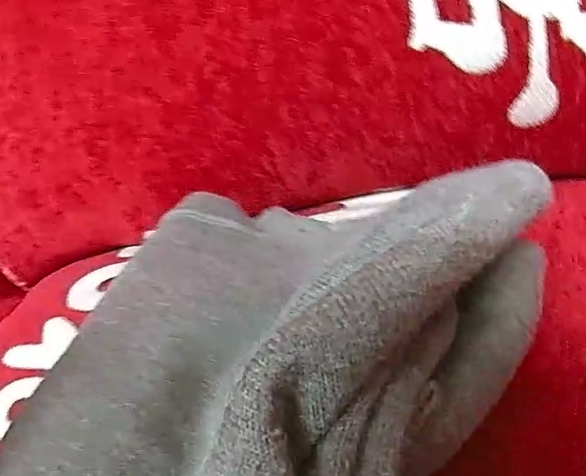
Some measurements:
Measured from the camera, the point at 232,17 is 28.6 cm away.
Given the point at 238,112 and the point at 480,44, the farther one from the lens is the point at 238,112.
The distance of the point at 480,44 from the point at 238,112 is about 15.4 cm.
The point at 366,61 is at a depth of 27.7 cm.
In this photo, of the point at 236,38 and the point at 362,185, the one closer to the camera is the point at 236,38.
In this image, the depth of the point at 457,459 is roughly 17.0 cm.
